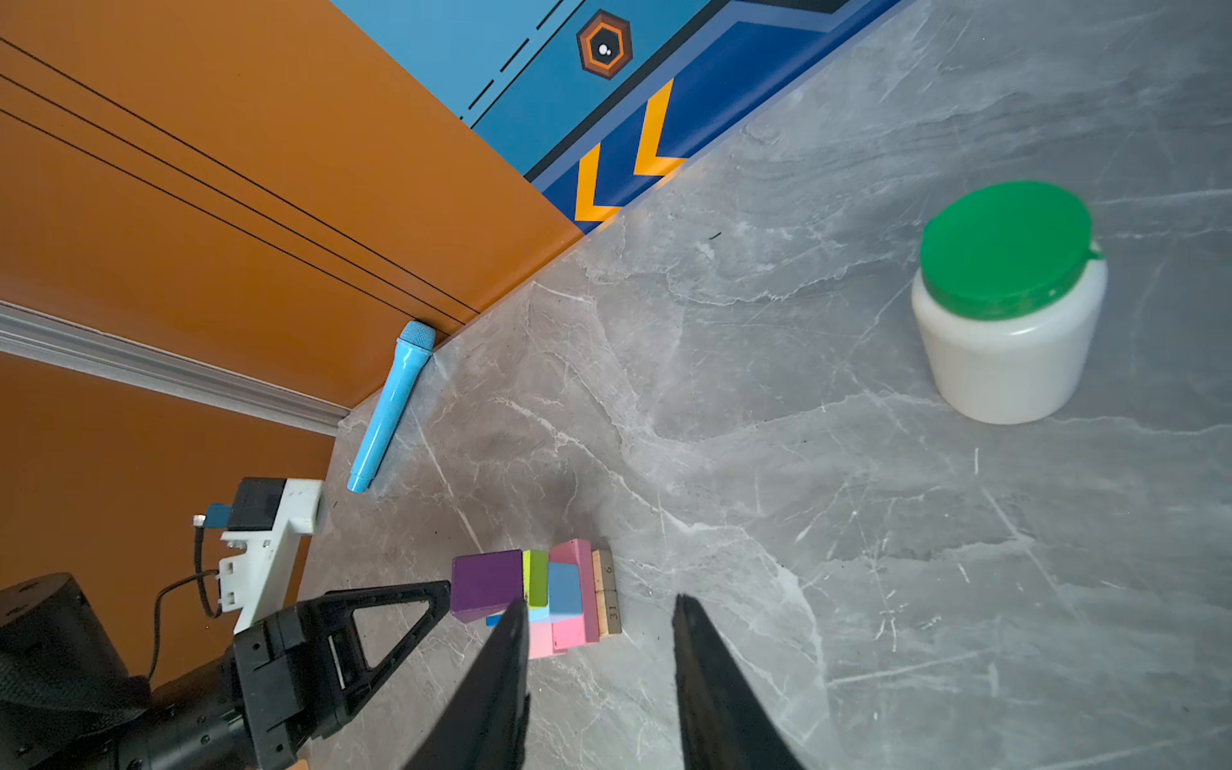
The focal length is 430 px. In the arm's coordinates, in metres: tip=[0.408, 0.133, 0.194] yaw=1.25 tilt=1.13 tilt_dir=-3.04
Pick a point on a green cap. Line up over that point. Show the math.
Green cap: at (1007, 252)
Where the gripper would land: (834, 622)
Error right in the picture: about 0.102 m
Error up in the picture: about 0.091 m
Picture right, in the arm's axes = (cos(yaw), sin(yaw)) = (cos(1.25), sin(1.25)) = (0.315, 0.949)
Picture up, in the arm's axes = (-sin(yaw), cos(yaw)) = (-0.949, 0.315)
Move = error right * picture right + error up * picture up = 0.102 * (0.315, 0.949) + 0.091 * (-0.949, 0.315) = (-0.054, 0.125) m
New position = tip + move = (0.408, 0.133) + (-0.054, 0.125) = (0.354, 0.258) m
Distance to move = sqrt((-0.054)^2 + 0.125^2) = 0.136 m
Lined up before the move (within 0.02 m)? 0.136 >= 0.02, so no
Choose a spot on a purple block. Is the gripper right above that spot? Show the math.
Purple block: at (485, 575)
Where the gripper would land: (834, 622)
Error right in the picture: about -0.164 m
Error up in the picture: about 0.025 m
Picture right, in the arm's axes = (cos(yaw), sin(yaw)) = (cos(1.25), sin(1.25)) = (0.315, 0.949)
Picture up, in the arm's axes = (-sin(yaw), cos(yaw)) = (-0.949, 0.315)
Move = error right * picture right + error up * picture up = -0.164 * (0.315, 0.949) + 0.025 * (-0.949, 0.315) = (-0.075, -0.148) m
New position = tip + move = (0.408, 0.133) + (-0.075, -0.148) = (0.333, -0.015) m
Distance to move = sqrt((-0.075)^2 + (-0.148)^2) = 0.166 m
Lined up (within 0.02 m)? 0.166 >= 0.02, so no
